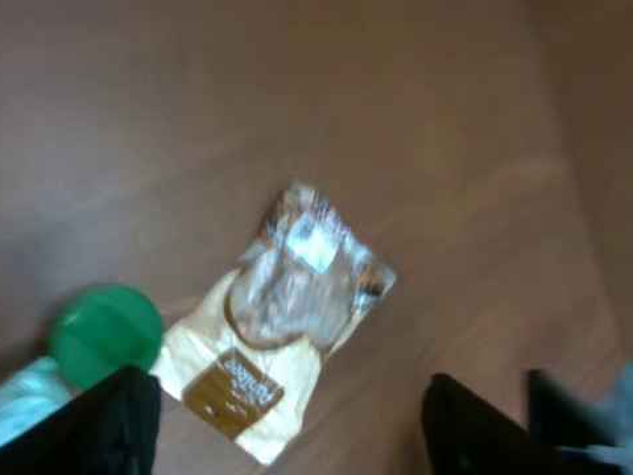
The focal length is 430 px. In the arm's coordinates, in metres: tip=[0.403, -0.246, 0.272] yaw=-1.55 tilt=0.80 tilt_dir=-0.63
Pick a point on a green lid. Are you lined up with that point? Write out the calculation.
Green lid: pixel (107, 330)
Spot straight below the gripper: (116, 333)
Gap right in the picture ≈ -0.005 m
Gap up in the picture ≈ 0.001 m
Picture right, in the arm's axes = (cos(yaw), sin(yaw)) = (cos(-1.55), sin(-1.55)) = (0.021, -1.000)
Picture up, in the arm's axes = (-sin(yaw), cos(yaw)) = (1.000, 0.021)
Move = gap right · picture right + gap up · picture up = -0.005 · (0.021, -1.000) + 0.001 · (1.000, 0.021) = (0.001, 0.005) m
Goal = tip + move = (0.403, -0.246) + (0.001, 0.005) = (0.404, -0.241) m
Distance to move = √(0.001² + 0.005²) = 0.005 m
Lined up (within 0.02 m)? 0.005 < 0.02, so yes
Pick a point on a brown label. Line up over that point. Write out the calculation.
Brown label: pixel (232, 395)
Spot straight below the gripper: (116, 333)
Gap right in the picture ≈ 0.110 m
Gap up in the picture ≈ -0.059 m
Picture right, in the arm's axes = (cos(yaw), sin(yaw)) = (cos(-1.55), sin(-1.55)) = (0.021, -1.000)
Picture up, in the arm's axes = (-sin(yaw), cos(yaw)) = (1.000, 0.021)
Move = gap right · picture right + gap up · picture up = 0.110 · (0.021, -1.000) + (-0.059) · (1.000, 0.021) = (-0.057, -0.111) m
Goal = tip + move = (0.403, -0.246) + (-0.057, -0.111) = (0.346, -0.357) m
Distance to move = √((-0.057)² + (-0.111)²) = 0.125 m
Lined up before moving (within 0.02 m)? 0.125 ≥ 0.02, so no
